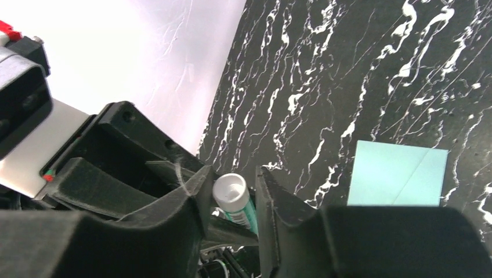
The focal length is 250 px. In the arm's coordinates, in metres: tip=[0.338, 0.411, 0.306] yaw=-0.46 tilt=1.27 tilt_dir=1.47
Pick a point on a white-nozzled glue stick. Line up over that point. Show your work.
White-nozzled glue stick: pixel (230, 191)
Going straight down, the gripper lands at: (396, 186)
Error right in the picture ~ -0.001 m
Error up in the picture ~ -0.012 m
Picture right, in the arm's axes = (cos(yaw), sin(yaw)) = (cos(-0.46), sin(-0.46)) = (0.896, -0.444)
Picture up, in the arm's axes = (-sin(yaw), cos(yaw)) = (0.444, 0.896)
Move = error right * picture right + error up * picture up = -0.001 * (0.896, -0.444) + (-0.012) * (0.444, 0.896) = (-0.006, -0.010) m
Goal = tip + move = (0.338, 0.411) + (-0.006, -0.010) = (0.332, 0.401) m
Distance to move = sqrt((-0.006)**2 + (-0.010)**2) = 0.012 m
Lined up already (within 0.02 m)? 0.012 < 0.02, so yes
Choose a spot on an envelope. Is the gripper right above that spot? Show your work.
Envelope: pixel (398, 170)
Going straight down, the gripper lands at: (396, 186)
Error right in the picture ~ 0.005 m
Error up in the picture ~ 0.021 m
Picture right, in the arm's axes = (cos(yaw), sin(yaw)) = (cos(-0.46), sin(-0.46)) = (0.896, -0.444)
Picture up, in the arm's axes = (-sin(yaw), cos(yaw)) = (0.444, 0.896)
Move = error right * picture right + error up * picture up = 0.005 * (0.896, -0.444) + 0.021 * (0.444, 0.896) = (0.014, 0.017) m
Goal = tip + move = (0.338, 0.411) + (0.014, 0.017) = (0.352, 0.428) m
Distance to move = sqrt(0.014**2 + 0.017**2) = 0.022 m
Lined up (within 0.02 m)? 0.022 >= 0.02, so no
